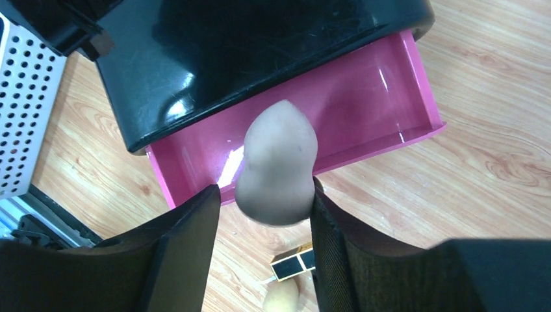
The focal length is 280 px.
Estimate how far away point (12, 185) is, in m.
0.434
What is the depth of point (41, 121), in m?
0.419
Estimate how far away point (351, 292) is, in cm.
6.5
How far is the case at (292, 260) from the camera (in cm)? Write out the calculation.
True span ≈ 2.8 cm
Endpoints: (289, 250), (298, 274)
Span in the image = √((298 - 289)² + (274 - 250)²) = 26 px
Distance = focal length · true span / span in the image = 280 · 2.8 / 26 = 30.2 cm
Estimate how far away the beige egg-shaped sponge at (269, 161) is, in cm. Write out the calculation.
True span ≈ 3.3 cm
Endpoints: (243, 157), (312, 168)
Span in the image = √((312 - 243)² + (168 - 157)²) = 70 px
Distance = focal length · true span / span in the image = 280 · 3.3 / 70 = 13.2 cm
